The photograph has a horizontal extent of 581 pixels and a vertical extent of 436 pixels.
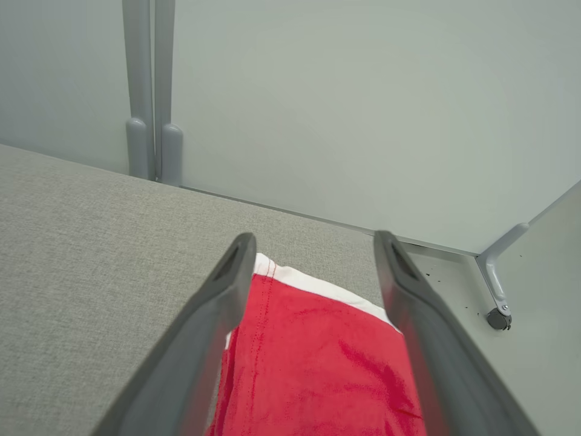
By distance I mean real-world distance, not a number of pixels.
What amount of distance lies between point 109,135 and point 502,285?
1.15m

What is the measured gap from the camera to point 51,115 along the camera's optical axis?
1.749ft

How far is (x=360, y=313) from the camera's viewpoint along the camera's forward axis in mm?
244

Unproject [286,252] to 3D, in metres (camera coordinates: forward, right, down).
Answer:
(0.308, -0.004, 0.035)

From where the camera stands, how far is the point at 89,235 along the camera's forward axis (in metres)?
0.26

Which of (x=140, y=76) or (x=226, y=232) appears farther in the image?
(x=140, y=76)

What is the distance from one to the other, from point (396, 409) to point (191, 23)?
535 mm

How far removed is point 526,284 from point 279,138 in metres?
0.99

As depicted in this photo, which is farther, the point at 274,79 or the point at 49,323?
the point at 274,79

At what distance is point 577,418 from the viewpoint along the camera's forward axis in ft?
2.21

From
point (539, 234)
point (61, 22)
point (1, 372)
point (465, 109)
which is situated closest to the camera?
point (1, 372)

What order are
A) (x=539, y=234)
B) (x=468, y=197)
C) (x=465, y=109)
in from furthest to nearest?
(x=539, y=234) > (x=468, y=197) > (x=465, y=109)

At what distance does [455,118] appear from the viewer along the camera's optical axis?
53.5 centimetres

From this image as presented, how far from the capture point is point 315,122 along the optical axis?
0.55m

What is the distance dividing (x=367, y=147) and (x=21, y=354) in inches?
21.92

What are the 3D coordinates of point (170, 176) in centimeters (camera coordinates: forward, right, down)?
(64.4, -25.4, -8.8)

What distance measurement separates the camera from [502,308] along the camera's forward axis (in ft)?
2.65

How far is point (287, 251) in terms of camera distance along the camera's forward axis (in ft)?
1.01

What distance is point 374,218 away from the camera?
732mm

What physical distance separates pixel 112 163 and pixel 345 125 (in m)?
0.47

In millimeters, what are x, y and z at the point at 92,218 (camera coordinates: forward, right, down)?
(267, -175, 0)

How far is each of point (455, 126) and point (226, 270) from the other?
1.945 feet
